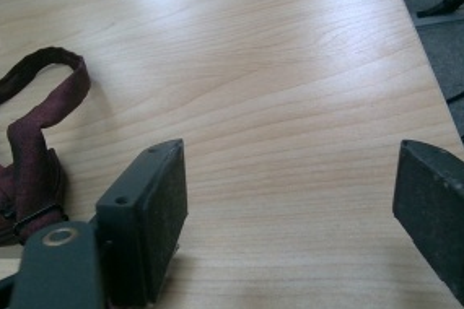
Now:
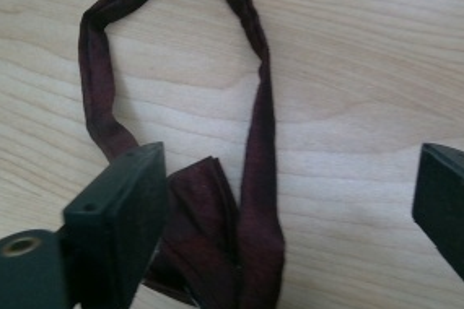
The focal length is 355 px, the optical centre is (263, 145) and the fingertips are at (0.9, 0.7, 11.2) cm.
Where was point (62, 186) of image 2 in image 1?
out of view
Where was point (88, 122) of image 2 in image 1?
out of view
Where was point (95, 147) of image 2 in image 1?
out of view
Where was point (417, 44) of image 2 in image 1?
[197, 49]
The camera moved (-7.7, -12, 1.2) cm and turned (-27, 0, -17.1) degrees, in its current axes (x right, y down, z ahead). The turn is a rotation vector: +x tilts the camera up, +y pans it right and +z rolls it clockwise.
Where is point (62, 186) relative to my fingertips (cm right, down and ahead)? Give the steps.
In image 1: out of view, so can't triangulate
Depth ≈ 15.9 cm
Right of the camera = (x - centre x) · depth / focal length = (62 - 263) · 15.9 / 355 = -9.0 cm
Down from the camera = (y - centre y) · depth / focal length = (186 - 145) · 15.9 / 355 = 1.8 cm
From the fingertips = (right, down, depth) - fingertips = (-9.0, 1.8, 15.9) - (0.9, 0.7, 11.2) = (-9.9, 1.1, 4.7) cm
Would the fingertips close on that exact spot? no
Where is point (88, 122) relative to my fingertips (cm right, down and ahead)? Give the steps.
In image 1: out of view, so can't triangulate
Depth ≈ 15.8 cm
Right of the camera = (x - centre x) · depth / focal length = (88 - 263) · 15.8 / 355 = -7.8 cm
Down from the camera = (y - centre y) · depth / focal length = (122 - 145) · 15.8 / 355 = -1.0 cm
From the fingertips = (right, down, depth) - fingertips = (-7.8, -1.0, 15.8) - (0.9, 0.7, 11.2) = (-8.7, -1.7, 4.6) cm
Would the fingertips close on that exact spot? no
